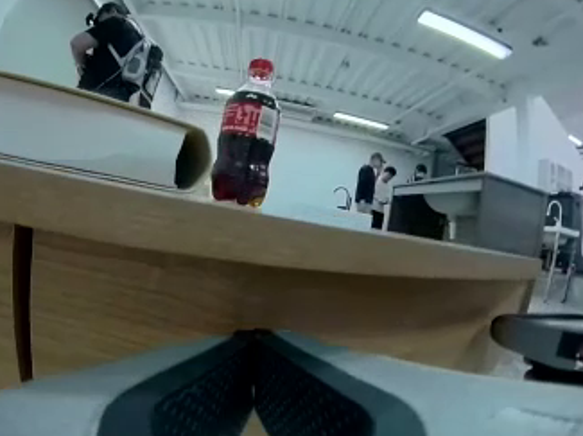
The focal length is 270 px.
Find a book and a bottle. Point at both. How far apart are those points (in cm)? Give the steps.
Book: at (76, 130), depth: about 12.4 cm
Bottle: at (244, 137), depth: about 24.9 cm
Gap across the image: about 8.6 cm
Depth gap = 24.9 - 12.4 = 12.5 cm
Straight-line distance = sqrt(gap across the image^2 + depth gap^2) = sqrt(8.6^2 + 12.5^2) = 15.2 cm
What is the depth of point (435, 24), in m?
2.166
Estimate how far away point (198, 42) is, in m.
4.071
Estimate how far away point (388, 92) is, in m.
4.531
